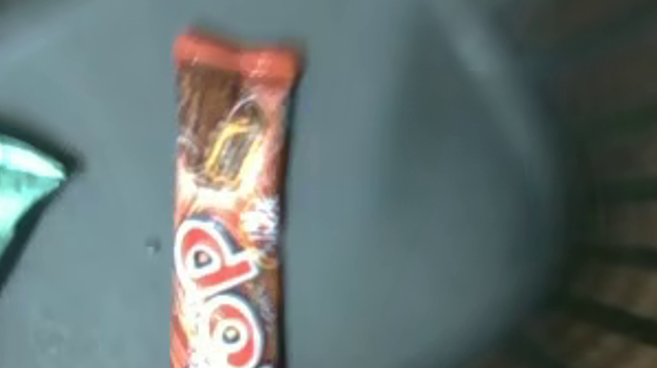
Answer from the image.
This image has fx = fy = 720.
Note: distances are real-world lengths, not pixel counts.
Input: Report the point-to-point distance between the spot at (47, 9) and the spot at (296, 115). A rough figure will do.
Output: 11 centimeters.
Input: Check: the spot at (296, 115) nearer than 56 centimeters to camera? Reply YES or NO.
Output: YES.
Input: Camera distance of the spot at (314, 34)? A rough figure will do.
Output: 32 centimeters.
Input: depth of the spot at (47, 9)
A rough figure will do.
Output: 31 centimeters.
